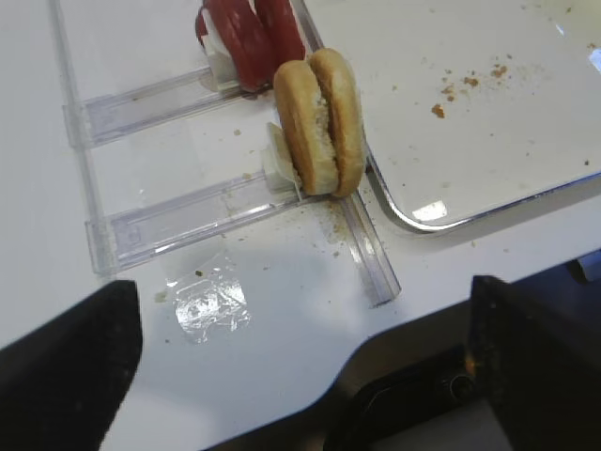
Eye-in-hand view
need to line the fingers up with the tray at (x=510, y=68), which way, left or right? I'd say right.
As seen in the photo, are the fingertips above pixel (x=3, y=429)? Yes.
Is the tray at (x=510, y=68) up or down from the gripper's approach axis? Move the gripper up.
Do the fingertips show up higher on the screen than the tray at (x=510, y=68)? No.
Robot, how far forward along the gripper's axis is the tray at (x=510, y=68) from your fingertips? 10.7 in along the approach axis.
